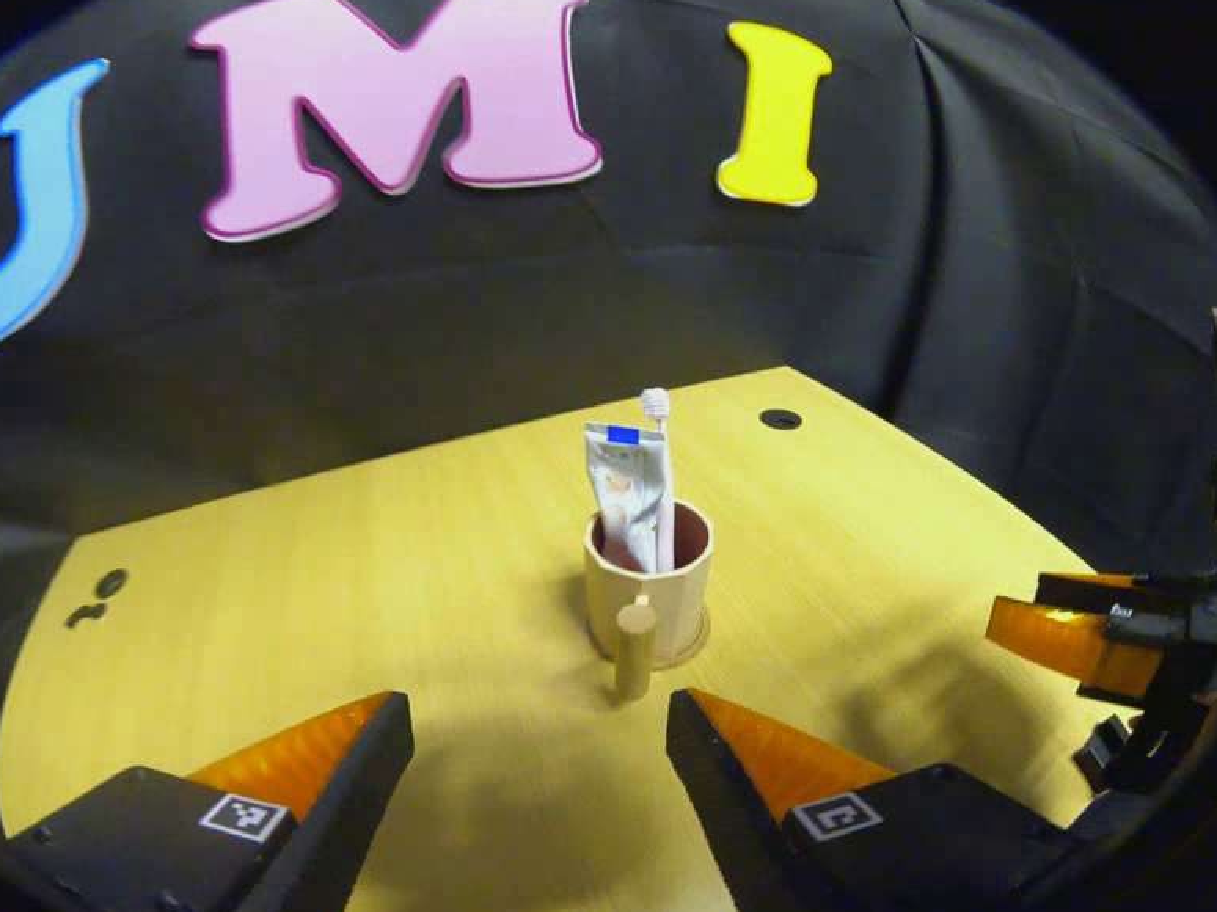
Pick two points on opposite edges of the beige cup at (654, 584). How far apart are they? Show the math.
Actual size ≈ 5.7 cm
Endpoints: (584, 584), (705, 584)
Size in the image = 705 − 584 = 121 px
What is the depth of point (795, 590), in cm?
28.2
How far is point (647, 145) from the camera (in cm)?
34.6
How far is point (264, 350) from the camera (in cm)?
37.9
